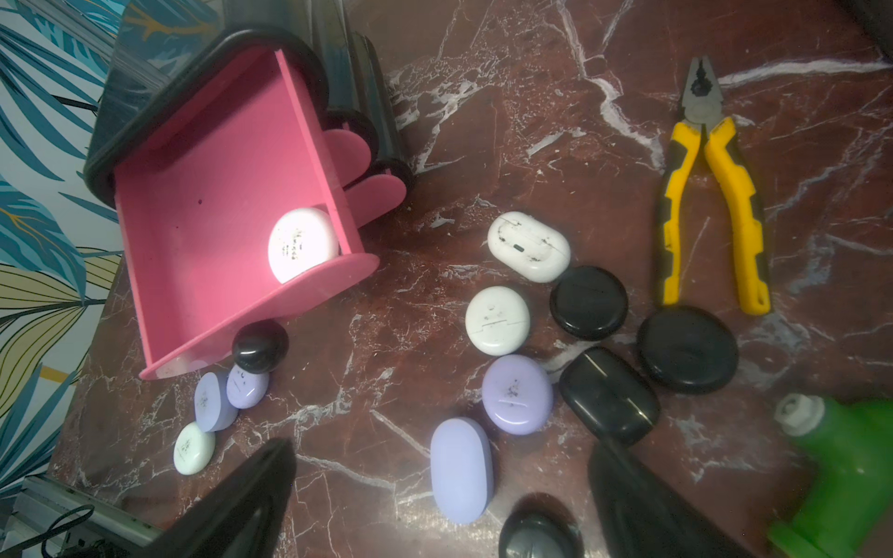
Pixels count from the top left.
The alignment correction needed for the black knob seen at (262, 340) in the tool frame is 10.4 centimetres left and 2.6 centimetres down.
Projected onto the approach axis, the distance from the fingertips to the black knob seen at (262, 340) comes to 8.5 centimetres.
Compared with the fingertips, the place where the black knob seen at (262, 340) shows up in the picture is higher.
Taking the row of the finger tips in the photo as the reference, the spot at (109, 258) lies above it.
